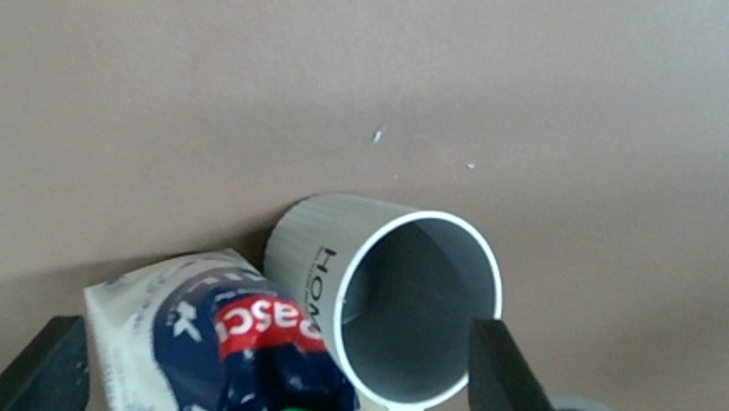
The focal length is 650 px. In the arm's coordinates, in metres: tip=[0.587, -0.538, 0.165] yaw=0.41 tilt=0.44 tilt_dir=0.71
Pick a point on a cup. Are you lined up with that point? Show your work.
Cup: at (404, 307)
Where the gripper would land: (272, 352)
Gap right in the picture ≈ 0.113 m
Gap up in the picture ≈ -0.031 m, after correcting for the viewing angle (in raw pixels, the point is above the landing spot)
Picture right, in the arm's axes = (cos(yaw), sin(yaw)) = (cos(0.41), sin(0.41)) = (0.917, 0.399)
Picture up, in the arm's axes = (-sin(yaw), cos(yaw)) = (-0.399, 0.917)
Move = gap right * picture right + gap up * picture up = 0.113 * (0.917, 0.399) + (-0.031) * (-0.399, 0.917) = (0.116, 0.017) m
Target = tip + move = (0.587, -0.538) + (0.116, 0.017) = (0.703, -0.521) m
Distance to move = sqrt(0.116^2 + 0.017^2) = 0.117 m
Lined up (within 0.02 m)? 0.117 >= 0.02, so no
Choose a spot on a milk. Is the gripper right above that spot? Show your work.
Milk: at (186, 348)
Where the gripper would land: (272, 352)
Gap right in the picture ≈ -0.017 m
Gap up in the picture ≈ -0.005 m
Picture right, in the arm's axes = (cos(yaw), sin(yaw)) = (cos(0.41), sin(0.41)) = (0.917, 0.399)
Picture up, in the arm's axes = (-sin(yaw), cos(yaw)) = (-0.399, 0.917)
Move = gap right * picture right + gap up * picture up = -0.017 * (0.917, 0.399) + (-0.005) * (-0.399, 0.917) = (-0.014, -0.011) m
Target = tip + move = (0.587, -0.538) + (-0.014, -0.011) = (0.573, -0.549) m
Distance to move = sqrt((-0.014)^2 + (-0.011)^2) = 0.018 m
Lined up (within 0.02 m)? 0.018 < 0.02, so yes
